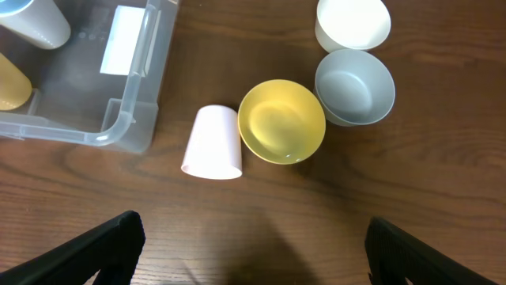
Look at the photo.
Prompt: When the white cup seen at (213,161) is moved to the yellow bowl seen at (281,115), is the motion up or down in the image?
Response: up

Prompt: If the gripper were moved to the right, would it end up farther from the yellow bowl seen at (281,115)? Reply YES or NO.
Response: NO

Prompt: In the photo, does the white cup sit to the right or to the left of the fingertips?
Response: left

